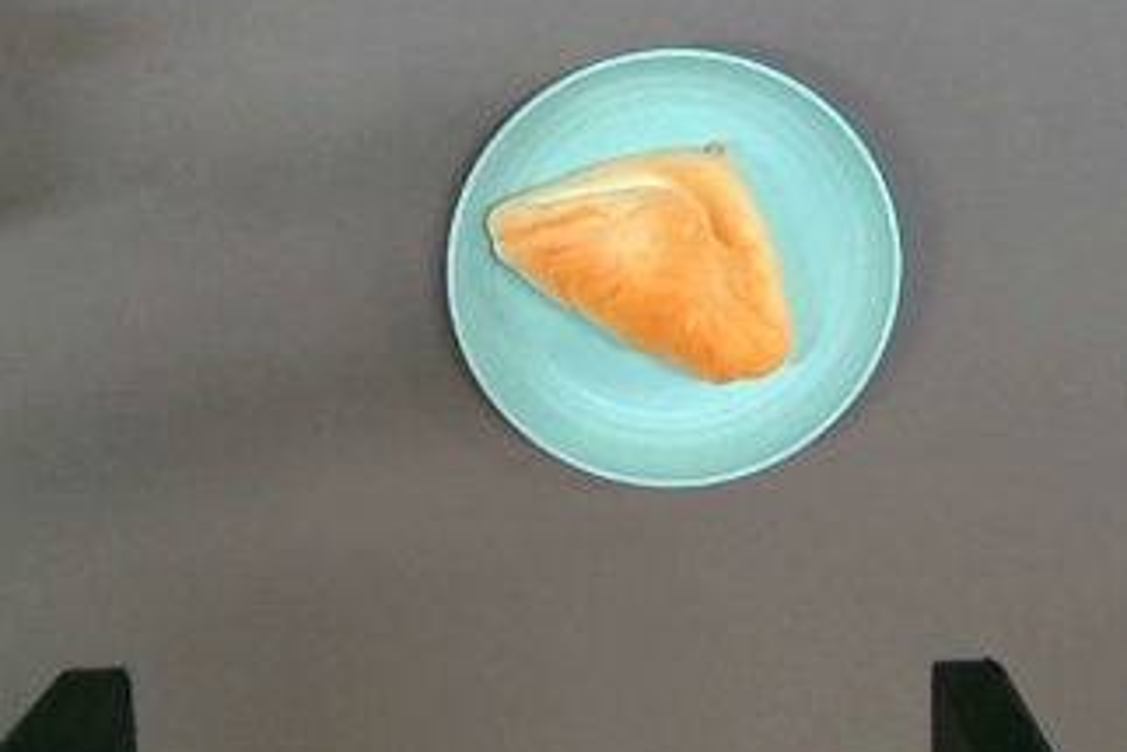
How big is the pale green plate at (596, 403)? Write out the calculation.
Actual size ≈ 19.9 cm
Opposite edges: (449, 267), (897, 267)
Size in pixels = 897 − 449 = 448 px
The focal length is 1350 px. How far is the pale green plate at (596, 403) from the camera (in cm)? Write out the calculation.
Distance = focal length × actual size ÷ size in pixels = 1350 × 19.9 ÷ 448 = 60.0 cm
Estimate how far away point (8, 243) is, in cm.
60.6
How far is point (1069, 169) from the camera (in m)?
0.61
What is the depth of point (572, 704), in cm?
65.7
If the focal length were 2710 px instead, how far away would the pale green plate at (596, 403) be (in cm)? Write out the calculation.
Distance = focal length × actual size ÷ size in pixels = 2710 × 19.9 ÷ 448 = 120.4 cm
